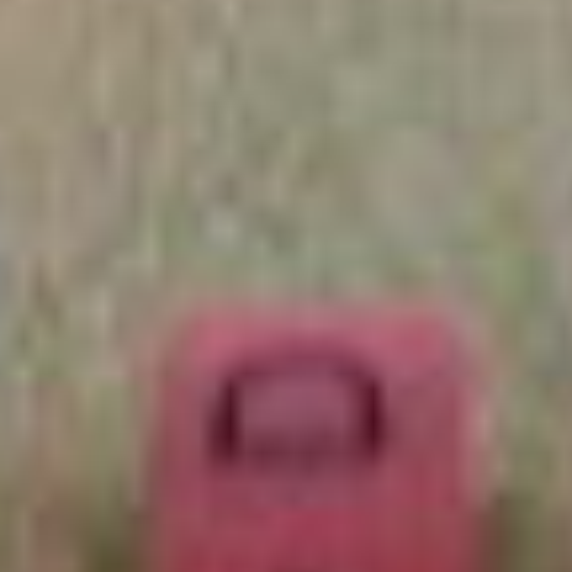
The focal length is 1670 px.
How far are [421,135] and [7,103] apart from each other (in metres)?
0.07

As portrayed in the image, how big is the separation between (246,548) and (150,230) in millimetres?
87

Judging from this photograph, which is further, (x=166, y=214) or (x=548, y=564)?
(x=166, y=214)

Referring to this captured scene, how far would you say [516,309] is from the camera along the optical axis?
0.792 ft

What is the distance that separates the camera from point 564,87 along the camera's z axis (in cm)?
27.4

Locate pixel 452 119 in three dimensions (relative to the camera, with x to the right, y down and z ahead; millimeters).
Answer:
(27, -27, 270)

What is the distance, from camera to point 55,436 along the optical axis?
22.8 centimetres

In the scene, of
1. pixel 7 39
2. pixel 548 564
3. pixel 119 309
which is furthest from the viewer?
pixel 7 39

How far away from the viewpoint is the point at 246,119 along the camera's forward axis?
0.888 ft

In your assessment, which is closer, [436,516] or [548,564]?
[436,516]

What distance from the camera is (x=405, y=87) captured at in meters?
0.28

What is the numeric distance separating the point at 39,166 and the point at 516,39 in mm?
83

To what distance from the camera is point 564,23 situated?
28.5 cm

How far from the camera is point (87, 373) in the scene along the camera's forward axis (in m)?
0.24

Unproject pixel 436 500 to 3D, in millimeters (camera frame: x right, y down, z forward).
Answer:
(16, 23, 178)

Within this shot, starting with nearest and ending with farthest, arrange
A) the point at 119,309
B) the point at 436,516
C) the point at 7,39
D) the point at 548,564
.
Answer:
the point at 436,516 → the point at 548,564 → the point at 119,309 → the point at 7,39

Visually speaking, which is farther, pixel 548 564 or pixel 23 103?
pixel 23 103

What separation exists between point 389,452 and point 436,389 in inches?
0.40

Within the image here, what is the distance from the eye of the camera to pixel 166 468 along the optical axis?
182 mm

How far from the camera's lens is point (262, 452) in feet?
0.60

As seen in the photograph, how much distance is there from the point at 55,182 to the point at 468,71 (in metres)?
0.07

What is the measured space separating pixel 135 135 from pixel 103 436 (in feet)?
0.20

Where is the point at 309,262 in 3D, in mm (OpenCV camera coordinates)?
(4, -4, 249)
